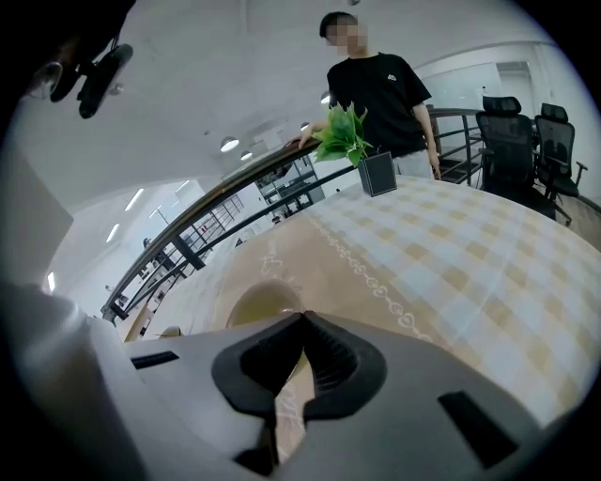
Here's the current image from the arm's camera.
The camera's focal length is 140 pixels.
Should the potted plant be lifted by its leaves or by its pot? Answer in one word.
Pot
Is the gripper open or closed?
Nearly closed, tips together
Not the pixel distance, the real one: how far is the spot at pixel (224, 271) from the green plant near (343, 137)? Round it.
0.51 m
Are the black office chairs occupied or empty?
The black office chairs are empty.
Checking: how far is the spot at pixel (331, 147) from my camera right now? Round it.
0.30 m
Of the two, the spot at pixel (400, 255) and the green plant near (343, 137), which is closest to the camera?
The spot at pixel (400, 255)
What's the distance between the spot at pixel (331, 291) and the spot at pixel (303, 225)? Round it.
0.26 m
